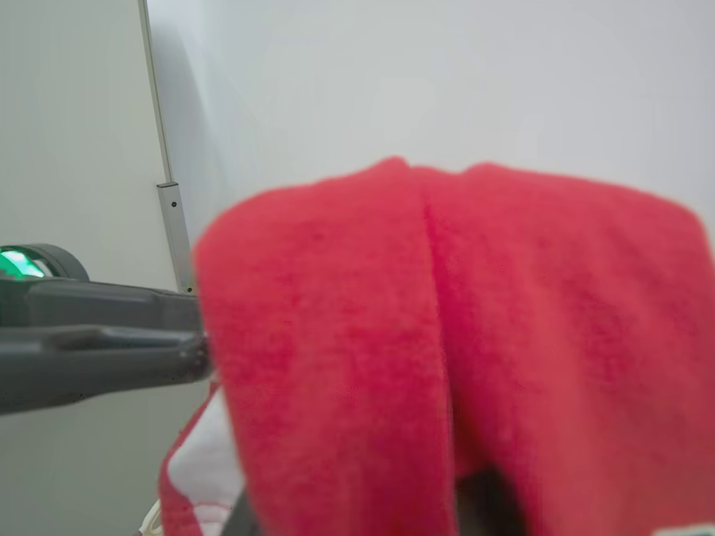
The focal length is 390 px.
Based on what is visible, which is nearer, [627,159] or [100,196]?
[627,159]

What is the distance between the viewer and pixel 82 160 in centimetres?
78.9

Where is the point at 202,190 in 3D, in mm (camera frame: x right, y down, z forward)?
(-430, -214, 1107)

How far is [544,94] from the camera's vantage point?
1.680 ft

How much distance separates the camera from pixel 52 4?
703mm

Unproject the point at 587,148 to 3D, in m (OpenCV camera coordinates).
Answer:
(0.302, -0.158, 0.497)

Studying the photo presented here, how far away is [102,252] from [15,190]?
0.655 ft

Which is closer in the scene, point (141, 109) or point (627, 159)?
point (627, 159)

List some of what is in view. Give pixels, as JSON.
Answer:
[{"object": "clothing", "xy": [464, 341]}]

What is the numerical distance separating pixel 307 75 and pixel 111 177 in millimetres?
457

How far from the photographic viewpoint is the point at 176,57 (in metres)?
0.99

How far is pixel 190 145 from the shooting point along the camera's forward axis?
1.07 metres

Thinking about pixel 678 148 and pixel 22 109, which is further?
pixel 22 109

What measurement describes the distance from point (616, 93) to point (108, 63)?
2.931 ft

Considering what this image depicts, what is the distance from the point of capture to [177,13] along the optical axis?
0.95 meters

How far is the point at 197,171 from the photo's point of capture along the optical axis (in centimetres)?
109.8

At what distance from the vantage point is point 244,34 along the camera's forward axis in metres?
0.83

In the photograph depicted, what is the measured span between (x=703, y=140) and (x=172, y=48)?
43.02 inches
